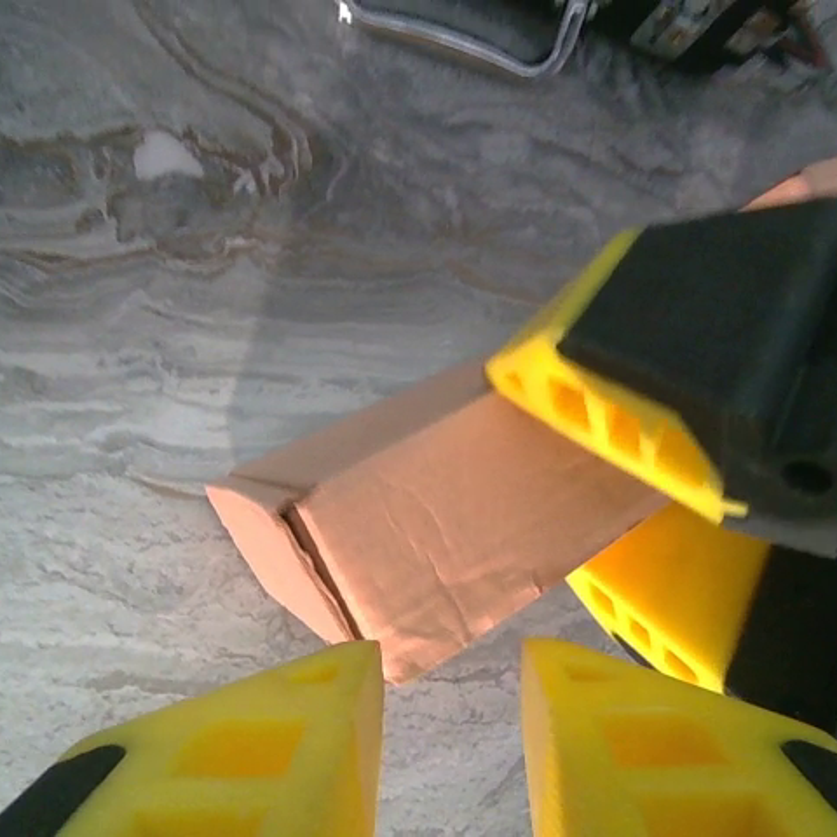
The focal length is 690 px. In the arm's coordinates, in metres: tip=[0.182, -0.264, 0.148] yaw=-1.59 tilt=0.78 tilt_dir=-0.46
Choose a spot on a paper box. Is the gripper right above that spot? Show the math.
Paper box: at (459, 515)
Going straight down, the gripper lands at: (280, 626)
Gap right in the picture ≈ 0.014 m
Gap up in the picture ≈ 0.026 m
Picture right, in the arm's axes = (cos(yaw), sin(yaw)) = (cos(-1.59), sin(-1.59)) = (-0.019, -1.000)
Picture up, in the arm's axes = (-sin(yaw), cos(yaw)) = (1.000, -0.019)
Move = gap right × picture right + gap up × picture up = 0.014 × (-0.019, -1.000) + 0.026 × (1.000, -0.019) = (0.026, -0.014) m
New position = tip + move = (0.182, -0.264) + (0.026, -0.014) = (0.208, -0.278) m
Length of the move = √(0.026² + (-0.014)²) = 0.030 m
Lined up (within 0.02 m)? 0.030 ≥ 0.02, so no
